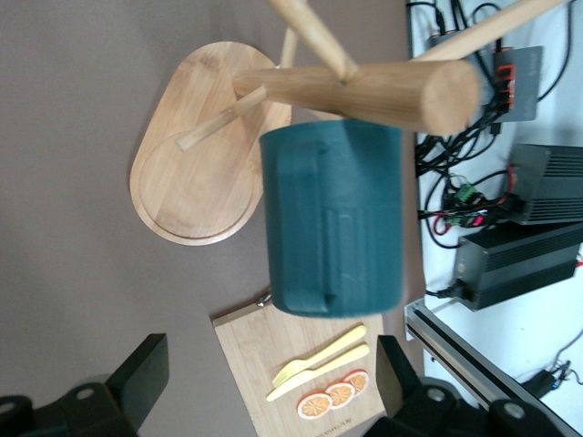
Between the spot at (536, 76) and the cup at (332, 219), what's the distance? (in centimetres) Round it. 45 centimetres
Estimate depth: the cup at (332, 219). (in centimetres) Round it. 17 centimetres
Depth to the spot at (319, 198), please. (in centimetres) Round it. 15 centimetres
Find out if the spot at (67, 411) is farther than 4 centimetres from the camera yes
